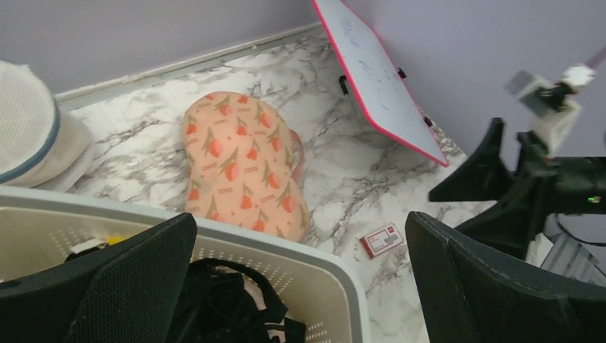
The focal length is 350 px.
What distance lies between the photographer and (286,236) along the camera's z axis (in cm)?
49.2

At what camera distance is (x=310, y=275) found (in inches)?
14.07

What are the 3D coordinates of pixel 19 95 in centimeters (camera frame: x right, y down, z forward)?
(-32.0, -8.6, 40.8)

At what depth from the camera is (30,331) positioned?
0.213 ft

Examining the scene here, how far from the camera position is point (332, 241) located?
0.570 metres

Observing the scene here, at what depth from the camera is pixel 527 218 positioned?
0.295 metres

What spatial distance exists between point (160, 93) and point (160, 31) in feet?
0.337

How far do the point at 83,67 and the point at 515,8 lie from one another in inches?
29.54

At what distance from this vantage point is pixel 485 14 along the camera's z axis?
2.182ft

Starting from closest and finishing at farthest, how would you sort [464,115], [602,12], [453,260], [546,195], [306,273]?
[453,260] < [546,195] < [306,273] < [602,12] < [464,115]

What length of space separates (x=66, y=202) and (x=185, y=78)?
0.406 meters

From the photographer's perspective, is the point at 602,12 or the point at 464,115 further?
the point at 464,115

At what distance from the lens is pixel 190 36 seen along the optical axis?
25.99 inches

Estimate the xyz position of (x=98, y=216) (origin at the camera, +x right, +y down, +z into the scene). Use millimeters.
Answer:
(-184, 41, 321)

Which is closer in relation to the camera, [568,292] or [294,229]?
[568,292]

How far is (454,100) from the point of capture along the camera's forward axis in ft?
2.587

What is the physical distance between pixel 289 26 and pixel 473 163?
58.2 centimetres
